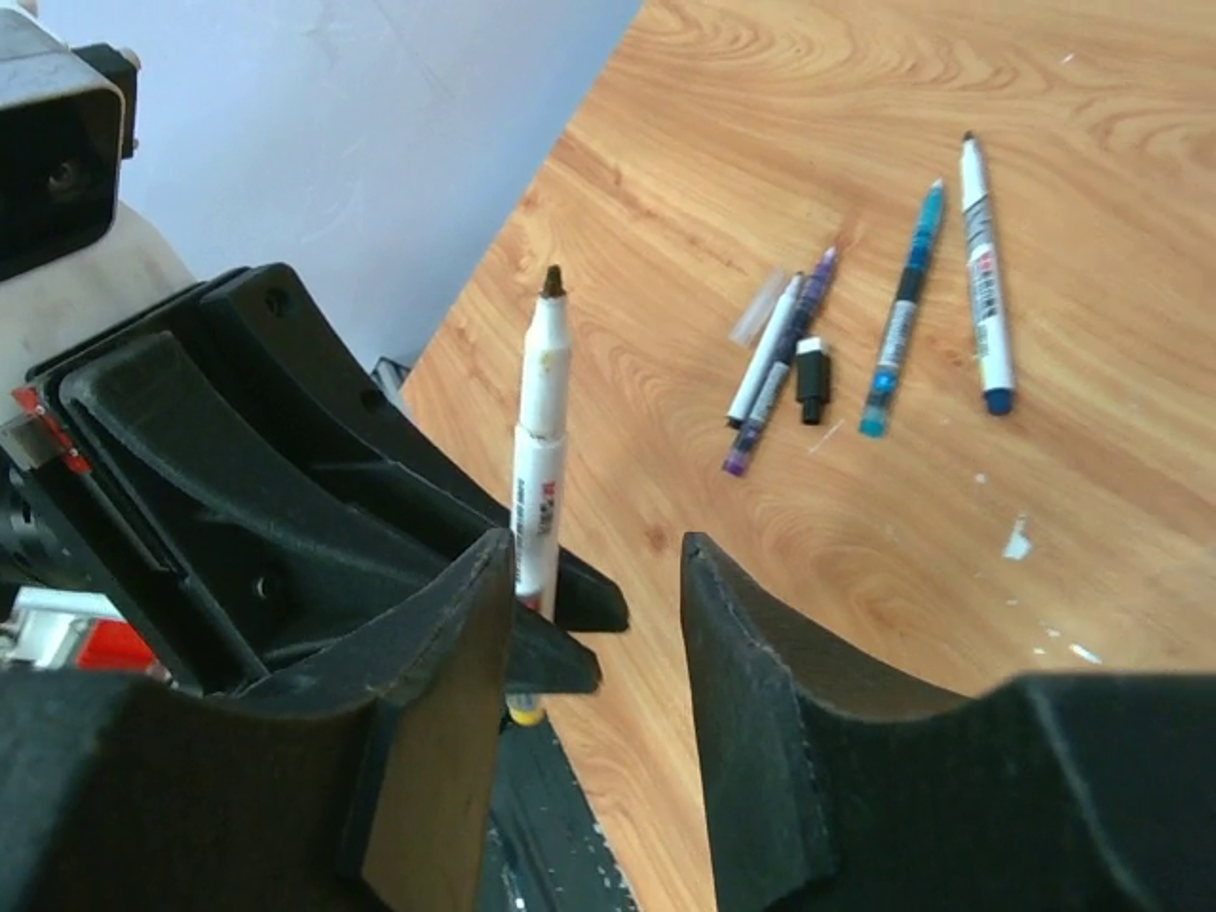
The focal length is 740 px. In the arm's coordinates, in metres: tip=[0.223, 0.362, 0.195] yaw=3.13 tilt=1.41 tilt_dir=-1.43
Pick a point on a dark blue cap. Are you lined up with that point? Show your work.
Dark blue cap: at (998, 399)
Spot straight below the gripper: (933, 676)
Error right in the picture: about 0.048 m
Error up in the picture: about 0.093 m
Picture right, in the arm's axes = (cos(yaw), sin(yaw)) = (cos(3.13), sin(3.13)) = (-1.000, 0.012)
Picture up, in the arm's axes = (-sin(yaw), cos(yaw)) = (-0.012, -1.000)
Move = error right * picture right + error up * picture up = 0.048 * (-1.000, 0.012) + 0.093 * (-0.012, -1.000) = (-0.049, -0.092) m
Target = tip + move = (0.223, 0.362) + (-0.049, -0.092) = (0.174, 0.270) m
Distance to move = sqrt((-0.049)^2 + (-0.092)^2) = 0.104 m
Lined up (within 0.02 m)? 0.104 >= 0.02, so no
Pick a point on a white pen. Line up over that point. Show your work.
White pen: at (766, 352)
Spot straight below the gripper: (933, 676)
Error right in the picture: about -0.046 m
Error up in the picture: about 0.159 m
Picture right, in the arm's axes = (cos(yaw), sin(yaw)) = (cos(3.13), sin(3.13)) = (-1.000, 0.012)
Picture up, in the arm's axes = (-sin(yaw), cos(yaw)) = (-0.012, -1.000)
Move = error right * picture right + error up * picture up = -0.046 * (-1.000, 0.012) + 0.159 * (-0.012, -1.000) = (0.044, -0.160) m
Target = tip + move = (0.223, 0.362) + (0.044, -0.160) = (0.267, 0.202) m
Distance to move = sqrt(0.044^2 + (-0.160)^2) = 0.166 m
Lined up already (within 0.02 m)? 0.166 >= 0.02, so no
